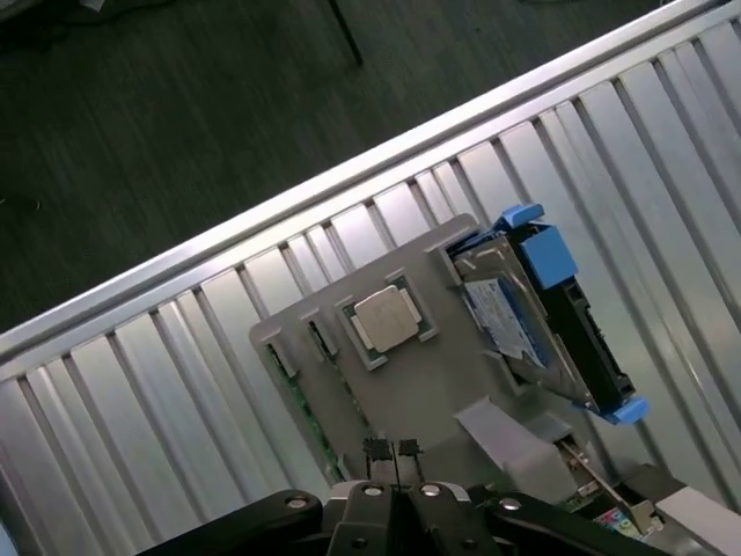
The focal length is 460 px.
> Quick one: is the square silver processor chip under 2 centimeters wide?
no
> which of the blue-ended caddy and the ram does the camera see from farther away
ram
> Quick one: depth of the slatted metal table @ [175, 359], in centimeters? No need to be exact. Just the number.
37
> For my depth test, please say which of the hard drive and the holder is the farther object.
holder
